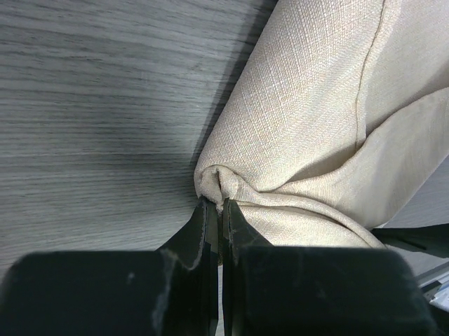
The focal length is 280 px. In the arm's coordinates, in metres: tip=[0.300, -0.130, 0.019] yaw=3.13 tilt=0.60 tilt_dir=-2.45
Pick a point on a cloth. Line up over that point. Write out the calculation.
Cloth: pixel (330, 133)
Spot straight below the gripper: (212, 195)
Offset right in the image ~ 0.073 m
Offset up in the image ~ 0.029 m
Image right, in the arm's axes = (cos(yaw), sin(yaw)) = (cos(3.13), sin(3.13)) = (-1.000, 0.012)
Image up, in the arm's axes = (-sin(yaw), cos(yaw)) = (-0.012, -1.000)
Move = offset right * image right + offset up * image up = 0.073 * (-1.000, 0.012) + 0.029 * (-0.012, -1.000) = (-0.073, -0.028) m
New position = tip + move = (0.300, -0.130) + (-0.073, -0.028) = (0.227, -0.158) m
Length of the move = sqrt((-0.073)**2 + (-0.028)**2) = 0.078 m
Lined up before the move (within 0.02 m)? 0.078 >= 0.02, so no
